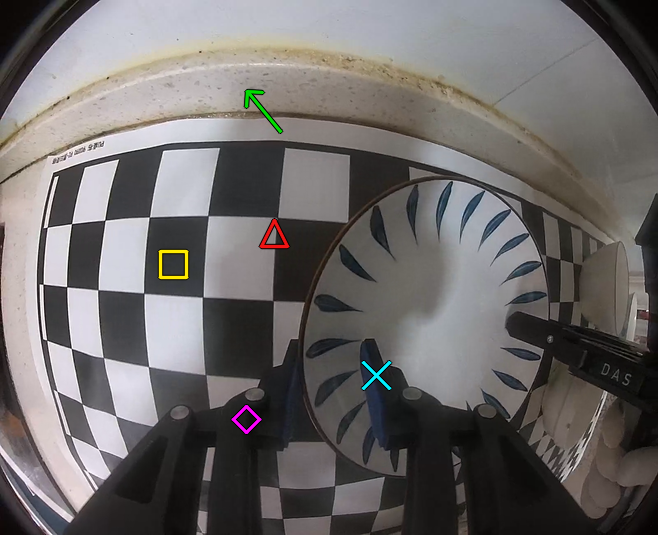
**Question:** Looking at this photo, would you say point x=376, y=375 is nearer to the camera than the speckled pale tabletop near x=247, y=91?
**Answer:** Yes

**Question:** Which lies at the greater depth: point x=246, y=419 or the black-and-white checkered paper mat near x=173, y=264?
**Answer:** black-and-white checkered paper mat near x=173, y=264

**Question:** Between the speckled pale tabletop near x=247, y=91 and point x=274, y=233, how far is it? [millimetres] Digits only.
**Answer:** 100

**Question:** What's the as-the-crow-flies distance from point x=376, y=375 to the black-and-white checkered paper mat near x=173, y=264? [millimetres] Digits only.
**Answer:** 130

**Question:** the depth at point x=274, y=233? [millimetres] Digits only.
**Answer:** 144

